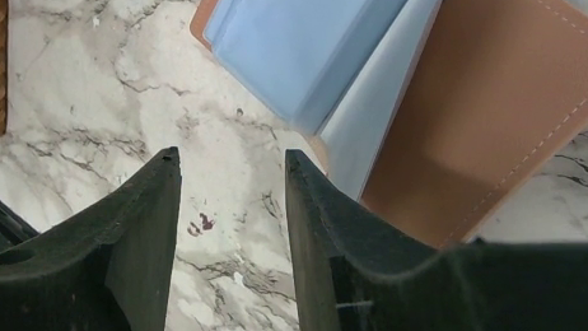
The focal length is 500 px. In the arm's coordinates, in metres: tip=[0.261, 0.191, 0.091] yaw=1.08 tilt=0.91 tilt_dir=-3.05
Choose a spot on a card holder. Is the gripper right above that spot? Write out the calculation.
Card holder: pixel (517, 70)
Going straight down, the gripper lands at: (334, 119)
Offset right in the image ≈ 0.069 m
Offset up in the image ≈ 0.026 m
Image right, in the arm's axes = (cos(yaw), sin(yaw)) = (cos(1.08), sin(1.08)) = (0.471, 0.882)
Image up, in the arm's axes = (-sin(yaw), cos(yaw)) = (-0.882, 0.471)
Move = offset right × image right + offset up × image up = 0.069 × (0.471, 0.882) + 0.026 × (-0.882, 0.471) = (0.010, 0.073) m
New position = tip + move = (0.261, 0.191) + (0.010, 0.073) = (0.271, 0.264) m
Length of the move = √(0.010² + 0.073²) = 0.074 m
Lined up (within 0.02 m)? 0.074 ≥ 0.02, so no
